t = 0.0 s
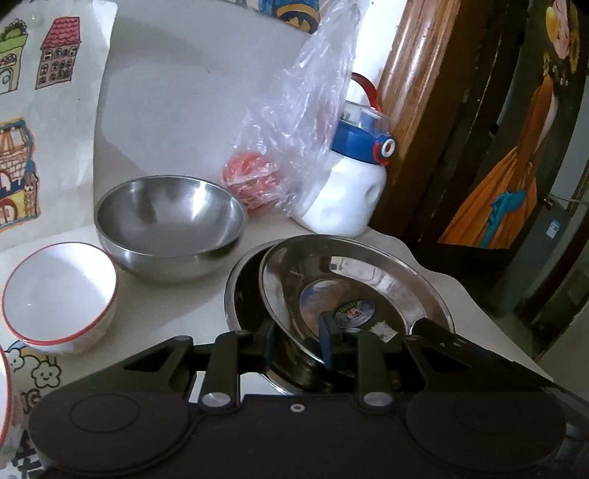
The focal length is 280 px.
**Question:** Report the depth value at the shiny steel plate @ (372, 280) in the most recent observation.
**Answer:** 232 mm

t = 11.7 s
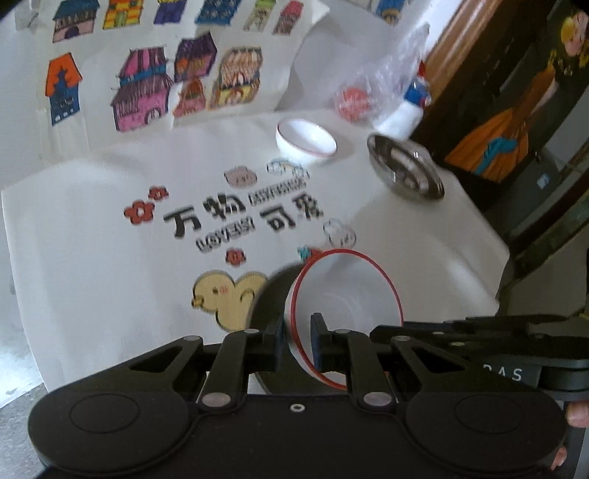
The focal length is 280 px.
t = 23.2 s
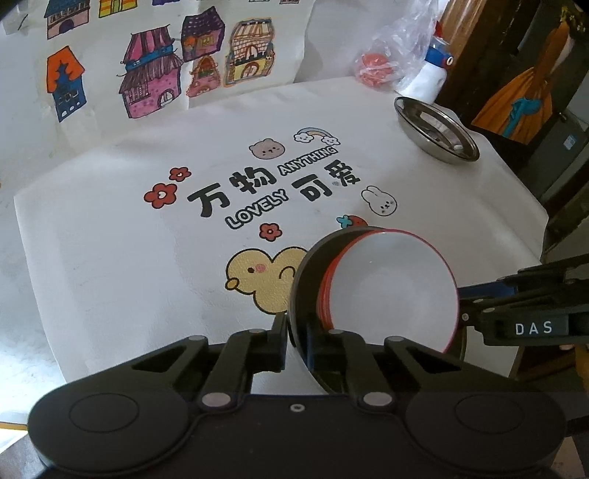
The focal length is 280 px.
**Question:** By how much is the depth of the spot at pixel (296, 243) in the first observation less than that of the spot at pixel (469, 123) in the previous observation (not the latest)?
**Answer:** 505 mm

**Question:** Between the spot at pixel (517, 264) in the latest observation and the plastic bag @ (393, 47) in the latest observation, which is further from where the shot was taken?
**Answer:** the plastic bag @ (393, 47) in the latest observation

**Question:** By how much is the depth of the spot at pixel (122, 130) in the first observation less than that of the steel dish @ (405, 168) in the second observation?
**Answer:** 269 mm

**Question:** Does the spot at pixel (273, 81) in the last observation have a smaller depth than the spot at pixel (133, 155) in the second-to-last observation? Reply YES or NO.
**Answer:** NO

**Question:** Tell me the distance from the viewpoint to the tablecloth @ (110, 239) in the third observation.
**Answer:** 195 mm

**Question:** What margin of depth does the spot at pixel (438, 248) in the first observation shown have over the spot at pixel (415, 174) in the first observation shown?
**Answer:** 251 mm

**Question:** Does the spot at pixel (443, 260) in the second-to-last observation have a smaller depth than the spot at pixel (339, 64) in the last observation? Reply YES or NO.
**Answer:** YES

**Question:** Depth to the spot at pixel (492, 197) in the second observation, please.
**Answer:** 1261 mm

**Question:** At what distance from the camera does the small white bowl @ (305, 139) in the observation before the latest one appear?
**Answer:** 394 mm

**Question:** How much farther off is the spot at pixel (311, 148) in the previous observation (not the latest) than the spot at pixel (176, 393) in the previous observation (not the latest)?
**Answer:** 337 mm

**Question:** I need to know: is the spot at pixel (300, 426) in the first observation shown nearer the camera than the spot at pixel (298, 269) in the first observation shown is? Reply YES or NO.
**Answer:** YES

